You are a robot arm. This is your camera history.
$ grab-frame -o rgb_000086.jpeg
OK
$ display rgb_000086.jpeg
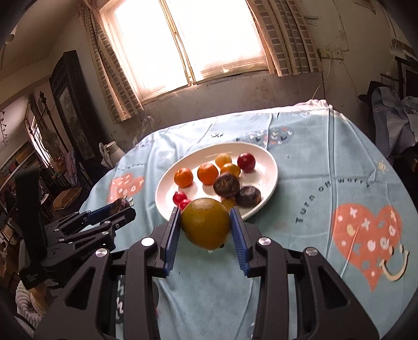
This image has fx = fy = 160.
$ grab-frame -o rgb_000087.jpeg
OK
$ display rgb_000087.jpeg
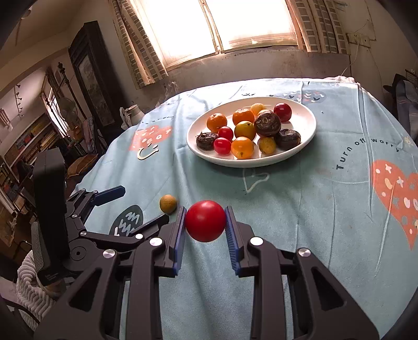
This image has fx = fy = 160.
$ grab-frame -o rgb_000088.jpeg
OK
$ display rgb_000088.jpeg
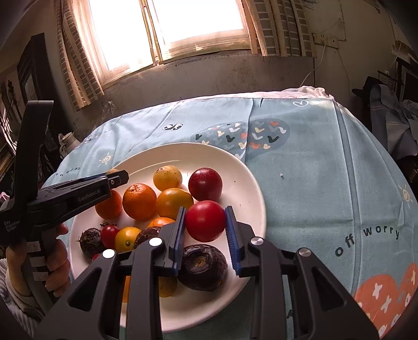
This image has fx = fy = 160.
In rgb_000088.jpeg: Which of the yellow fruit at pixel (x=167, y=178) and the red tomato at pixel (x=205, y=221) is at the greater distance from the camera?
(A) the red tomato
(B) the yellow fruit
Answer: B
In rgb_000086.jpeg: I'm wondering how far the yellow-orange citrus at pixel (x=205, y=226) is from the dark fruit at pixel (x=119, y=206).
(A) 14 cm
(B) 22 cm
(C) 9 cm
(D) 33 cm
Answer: A
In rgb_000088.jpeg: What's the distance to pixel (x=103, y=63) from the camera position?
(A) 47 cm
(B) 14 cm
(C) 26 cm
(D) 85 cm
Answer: D
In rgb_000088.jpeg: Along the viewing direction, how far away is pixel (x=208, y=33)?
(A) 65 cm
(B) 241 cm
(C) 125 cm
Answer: A
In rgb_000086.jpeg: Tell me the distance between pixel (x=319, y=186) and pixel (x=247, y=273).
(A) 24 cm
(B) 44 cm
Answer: A
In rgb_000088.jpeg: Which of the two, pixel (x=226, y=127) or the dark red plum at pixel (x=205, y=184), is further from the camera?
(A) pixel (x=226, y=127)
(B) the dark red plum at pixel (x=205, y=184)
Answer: A
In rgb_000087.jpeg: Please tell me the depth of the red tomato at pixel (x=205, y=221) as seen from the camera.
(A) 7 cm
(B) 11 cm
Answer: B
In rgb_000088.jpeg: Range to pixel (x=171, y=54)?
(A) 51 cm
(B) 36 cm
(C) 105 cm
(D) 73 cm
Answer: D
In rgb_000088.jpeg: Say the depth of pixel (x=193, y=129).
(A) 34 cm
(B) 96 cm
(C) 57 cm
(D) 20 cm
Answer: A
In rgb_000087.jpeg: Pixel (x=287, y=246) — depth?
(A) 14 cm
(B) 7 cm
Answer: A
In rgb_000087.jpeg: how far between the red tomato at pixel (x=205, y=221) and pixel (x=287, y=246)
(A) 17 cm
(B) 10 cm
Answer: B
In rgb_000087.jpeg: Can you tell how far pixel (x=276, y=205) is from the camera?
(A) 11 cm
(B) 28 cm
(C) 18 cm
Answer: C
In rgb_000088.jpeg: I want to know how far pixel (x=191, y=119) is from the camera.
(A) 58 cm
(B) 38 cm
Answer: B
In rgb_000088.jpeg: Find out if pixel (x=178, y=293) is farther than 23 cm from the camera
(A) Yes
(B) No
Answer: B
